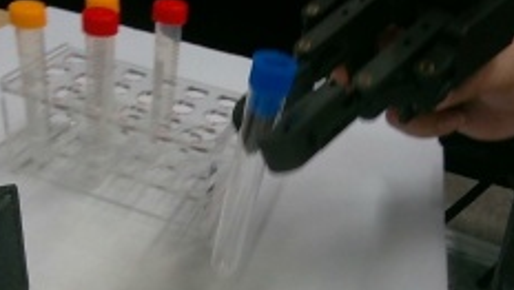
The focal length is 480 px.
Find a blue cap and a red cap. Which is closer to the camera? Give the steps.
Blue cap: at (271, 76), depth ≈ 17.2 cm
Red cap: at (171, 7), depth ≈ 30.4 cm
Comparison: 17.2 < 30.4
Closer: blue cap
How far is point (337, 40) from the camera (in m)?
0.21
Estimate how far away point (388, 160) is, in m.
0.43
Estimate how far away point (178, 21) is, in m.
0.31
